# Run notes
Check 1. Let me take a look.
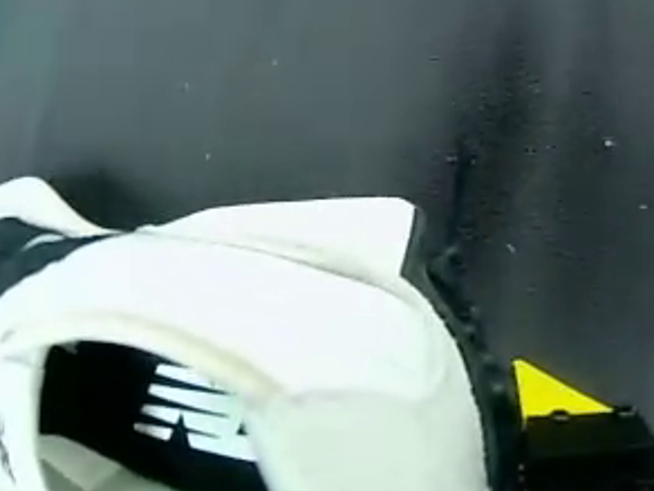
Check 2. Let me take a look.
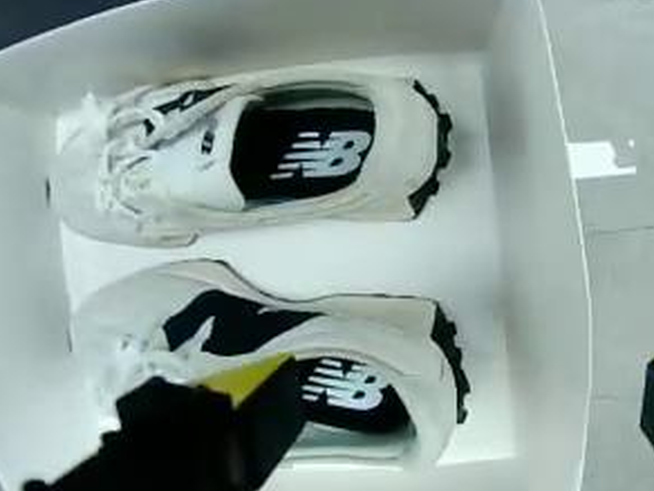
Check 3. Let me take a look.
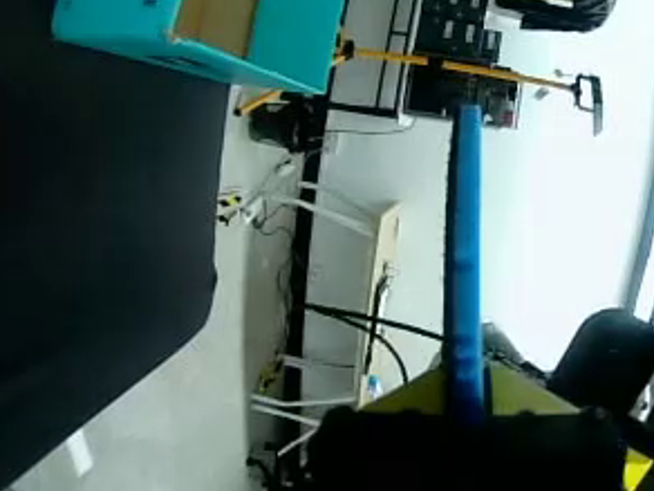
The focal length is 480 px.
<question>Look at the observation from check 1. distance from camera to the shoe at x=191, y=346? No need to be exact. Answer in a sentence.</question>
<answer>It's 8 centimetres away.</answer>
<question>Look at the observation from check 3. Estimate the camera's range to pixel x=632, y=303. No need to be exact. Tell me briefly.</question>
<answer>Roughly 273 centimetres from the viewpoint.</answer>
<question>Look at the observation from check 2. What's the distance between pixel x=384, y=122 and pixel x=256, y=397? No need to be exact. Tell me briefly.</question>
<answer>About 14 centimetres.</answer>
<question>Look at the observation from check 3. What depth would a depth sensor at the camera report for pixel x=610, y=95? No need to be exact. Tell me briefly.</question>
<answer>About 257 centimetres.</answer>
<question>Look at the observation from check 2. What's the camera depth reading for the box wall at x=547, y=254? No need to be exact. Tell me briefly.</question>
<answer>19 centimetres, roughly.</answer>
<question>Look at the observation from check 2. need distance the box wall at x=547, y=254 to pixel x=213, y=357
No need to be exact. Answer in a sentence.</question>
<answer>My estimate is 19 centimetres.</answer>
